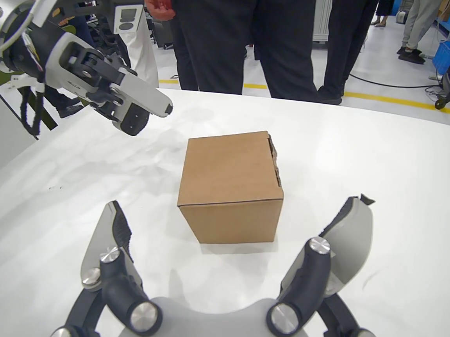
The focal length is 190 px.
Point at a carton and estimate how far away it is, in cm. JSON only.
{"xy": [232, 186], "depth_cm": 15.0}
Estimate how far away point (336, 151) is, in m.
0.269
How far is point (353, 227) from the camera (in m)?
0.075
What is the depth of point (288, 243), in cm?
19.8
